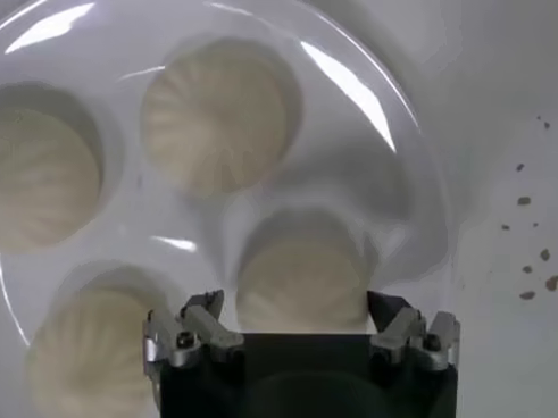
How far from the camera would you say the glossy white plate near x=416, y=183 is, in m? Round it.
0.22 meters.

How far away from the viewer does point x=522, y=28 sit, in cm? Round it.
23 centimeters.

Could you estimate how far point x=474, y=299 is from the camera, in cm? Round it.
25 centimeters.

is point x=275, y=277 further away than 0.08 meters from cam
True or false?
True.

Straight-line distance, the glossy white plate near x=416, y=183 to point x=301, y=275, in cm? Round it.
9 centimeters.

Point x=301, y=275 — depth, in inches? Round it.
8 inches.

